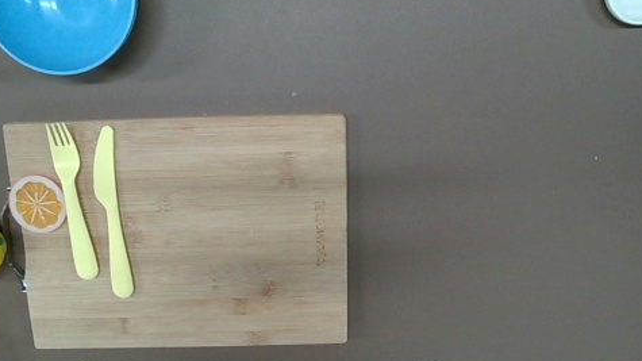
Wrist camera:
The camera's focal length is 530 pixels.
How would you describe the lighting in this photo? The lighting is fairly soft and dim, with faint shadows around the objects.
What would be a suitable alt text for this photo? A yellow fork and knife lie side by side on a wooden cutting board on a grey surface, with a blue dish nearby.
check: width of the wooden cutting board @ (184, 227) < 57 centimetres? Yes.
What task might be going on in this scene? Possibly arranging tableware
I want to know how far the wooden cutting board @ (184, 227) is from the camera. (Unit: centimetres) Digits only. 51.9
